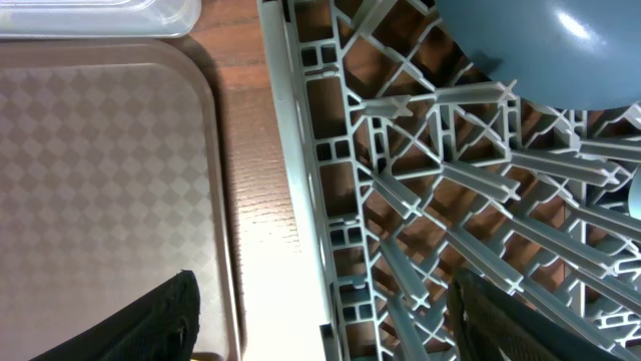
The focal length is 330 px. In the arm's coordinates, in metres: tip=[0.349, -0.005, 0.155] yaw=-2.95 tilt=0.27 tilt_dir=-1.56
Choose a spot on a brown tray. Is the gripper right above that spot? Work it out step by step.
Brown tray: at (112, 210)
Where the gripper would land: (311, 229)
Offset right in the picture ≈ -0.155 m
Offset up in the picture ≈ -0.016 m, after correcting for the viewing angle (in raw pixels, the point is above the landing spot)
Picture right, in the arm's axes = (cos(yaw), sin(yaw)) = (cos(-2.95), sin(-2.95)) = (-0.982, -0.190)
Picture up, in the arm's axes = (-sin(yaw), cos(yaw)) = (0.190, -0.982)
Move = offset right × picture right + offset up × picture up = -0.155 × (-0.982, -0.190) + (-0.016) × (0.190, -0.982) = (0.149, 0.045) m
Target = tip + move = (0.349, -0.005) + (0.149, 0.045) = (0.498, 0.040) m
Length of the move = √(0.149² + 0.045²) = 0.156 m
Lined up (within 0.02 m)? 0.156 ≥ 0.02, so no
